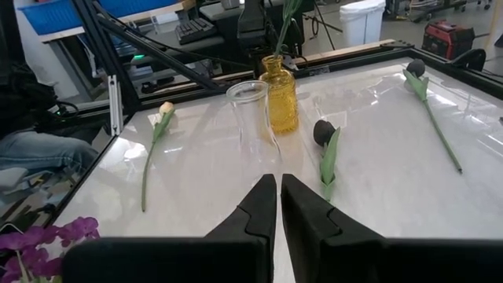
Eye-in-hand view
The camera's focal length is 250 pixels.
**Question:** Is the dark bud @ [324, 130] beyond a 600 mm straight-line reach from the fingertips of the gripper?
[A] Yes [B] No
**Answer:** [B] No

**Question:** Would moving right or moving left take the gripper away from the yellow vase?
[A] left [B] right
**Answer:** [A] left

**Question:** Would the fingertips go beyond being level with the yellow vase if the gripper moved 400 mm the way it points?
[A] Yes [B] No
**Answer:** [A] Yes

